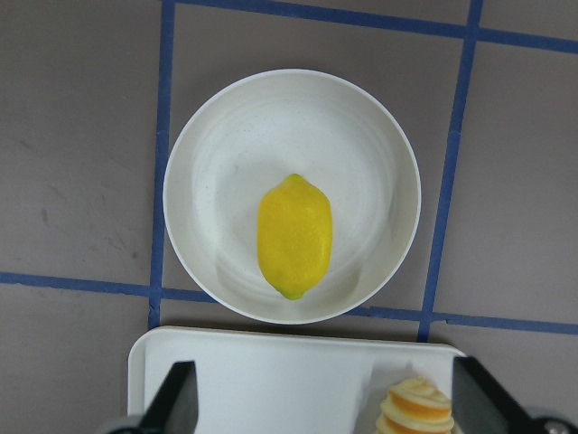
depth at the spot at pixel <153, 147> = 13 inches
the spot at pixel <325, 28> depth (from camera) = 13 inches
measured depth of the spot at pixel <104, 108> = 13 inches
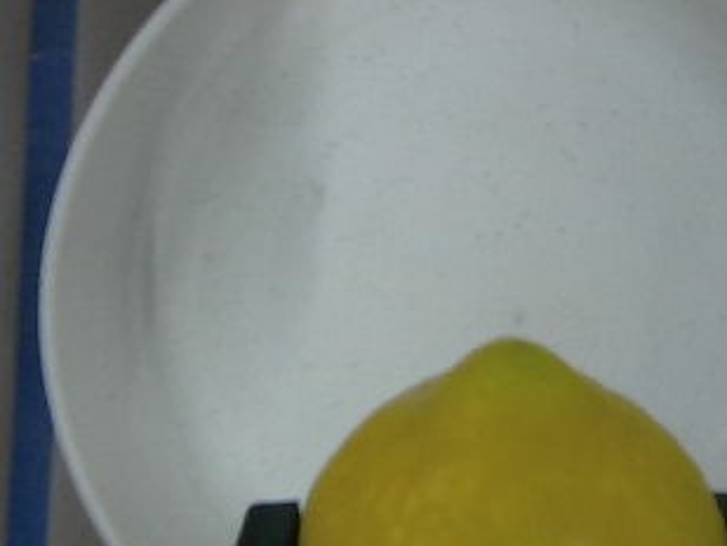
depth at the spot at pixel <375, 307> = 10 inches
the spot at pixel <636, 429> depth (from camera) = 5 inches
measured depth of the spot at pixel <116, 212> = 9 inches
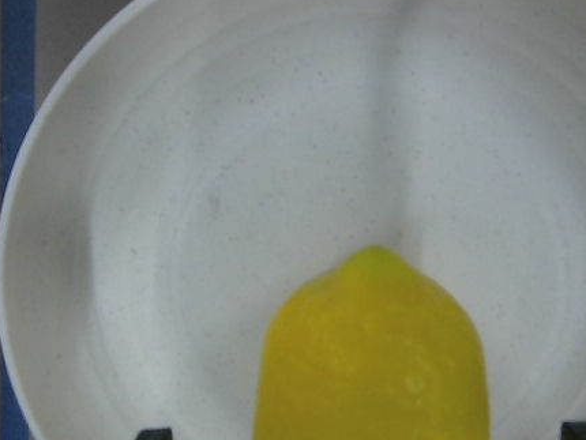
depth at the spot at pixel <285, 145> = 7 inches
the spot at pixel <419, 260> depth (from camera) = 7 inches
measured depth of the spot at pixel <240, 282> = 7 inches
